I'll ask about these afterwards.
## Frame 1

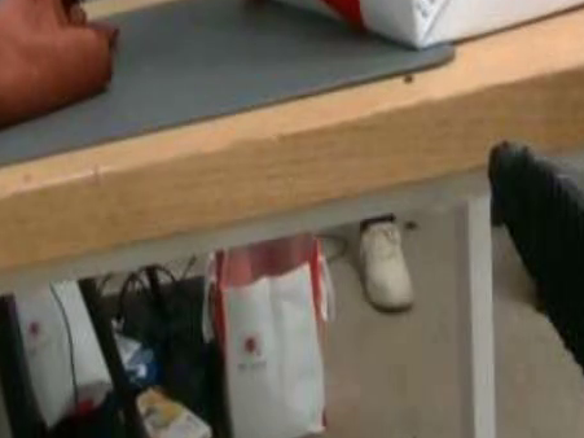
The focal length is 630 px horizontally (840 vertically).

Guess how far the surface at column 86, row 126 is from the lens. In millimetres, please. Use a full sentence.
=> The z-distance from the camera to the surface at column 86, row 126 is 249 mm.
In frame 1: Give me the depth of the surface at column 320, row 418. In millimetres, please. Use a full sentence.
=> The distance between the camera and the surface at column 320, row 418 comes out to 1391 mm.
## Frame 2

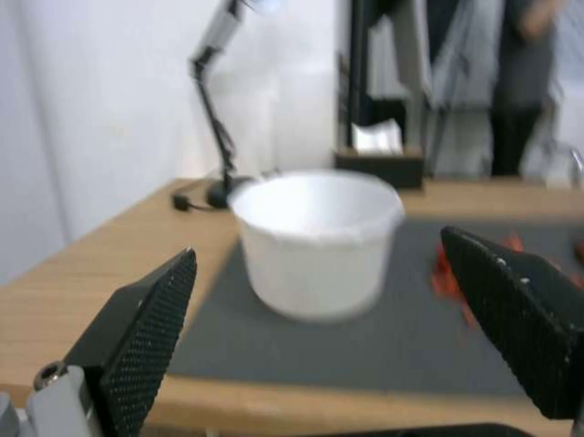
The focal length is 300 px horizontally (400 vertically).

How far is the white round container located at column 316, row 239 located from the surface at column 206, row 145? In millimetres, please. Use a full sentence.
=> Measured point to point, the white round container located at column 316, row 239 and the surface at column 206, row 145 are 673 mm apart.
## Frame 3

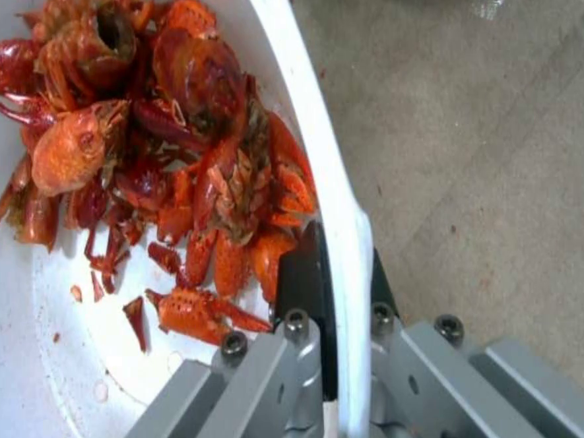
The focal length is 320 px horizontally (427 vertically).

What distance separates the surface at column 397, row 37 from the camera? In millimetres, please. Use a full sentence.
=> The surface at column 397, row 37 appears at a camera distance of 645 mm.
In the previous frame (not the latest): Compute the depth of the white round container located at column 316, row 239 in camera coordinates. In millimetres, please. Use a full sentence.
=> The picture puts the white round container located at column 316, row 239 at a depth of 307 mm.
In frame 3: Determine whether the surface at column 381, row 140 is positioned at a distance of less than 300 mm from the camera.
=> Nope
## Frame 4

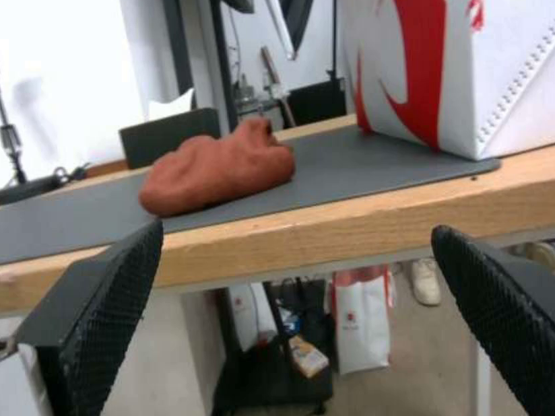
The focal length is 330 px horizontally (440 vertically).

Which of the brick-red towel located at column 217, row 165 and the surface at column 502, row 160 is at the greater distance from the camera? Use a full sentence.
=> Comparing the surface at column 502, row 160 and the brick-red towel located at column 217, row 165, the more distant object is the brick-red towel located at column 217, row 165.
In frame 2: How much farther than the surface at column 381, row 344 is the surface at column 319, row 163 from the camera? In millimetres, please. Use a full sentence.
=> Relative to the surface at column 381, row 344, the surface at column 319, row 163 is further back by 538 mm.
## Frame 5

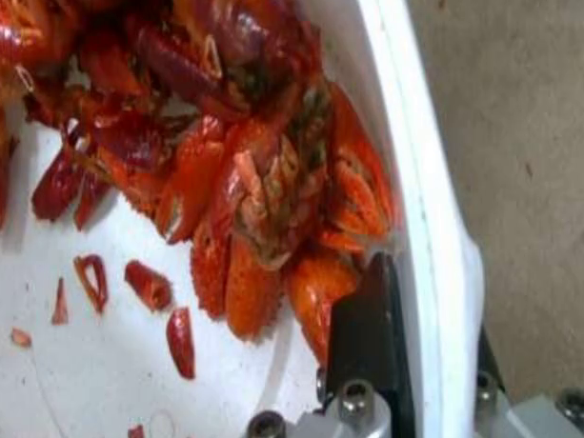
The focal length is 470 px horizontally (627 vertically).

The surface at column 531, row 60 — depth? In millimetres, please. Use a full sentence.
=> From where the picture was taken, the surface at column 531, row 60 is about 622 mm away.
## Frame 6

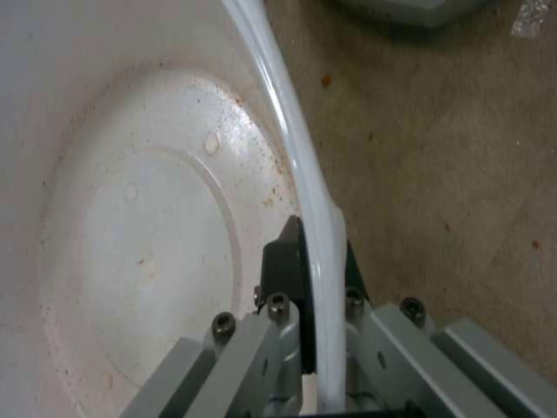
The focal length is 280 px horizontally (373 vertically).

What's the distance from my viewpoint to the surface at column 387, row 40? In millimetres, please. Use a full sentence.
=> The depth at the surface at column 387, row 40 is 631 mm.
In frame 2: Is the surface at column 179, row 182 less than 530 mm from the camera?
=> Nope
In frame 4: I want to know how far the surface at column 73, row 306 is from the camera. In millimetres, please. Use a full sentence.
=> The distance between the camera and the surface at column 73, row 306 comes out to 73 mm.
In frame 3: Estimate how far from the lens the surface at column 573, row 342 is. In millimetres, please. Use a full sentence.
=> In camera coordinates, the surface at column 573, row 342 has a depth of 619 mm.
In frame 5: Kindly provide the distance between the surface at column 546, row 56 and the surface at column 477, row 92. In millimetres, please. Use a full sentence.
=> The distance of the surface at column 546, row 56 from the surface at column 477, row 92 is about 99 mm.
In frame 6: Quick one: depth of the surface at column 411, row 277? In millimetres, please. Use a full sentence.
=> Along the camera's viewing axis, the surface at column 411, row 277 is 661 mm out.
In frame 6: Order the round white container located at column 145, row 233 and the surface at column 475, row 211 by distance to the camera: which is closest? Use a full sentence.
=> Of the round white container located at column 145, row 233 and the surface at column 475, row 211, the shallower in depth is the round white container located at column 145, row 233.
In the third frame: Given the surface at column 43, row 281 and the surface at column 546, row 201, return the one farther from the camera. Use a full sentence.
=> Of the pair the surface at column 43, row 281 and the surface at column 546, row 201, the one farther out is the surface at column 546, row 201.
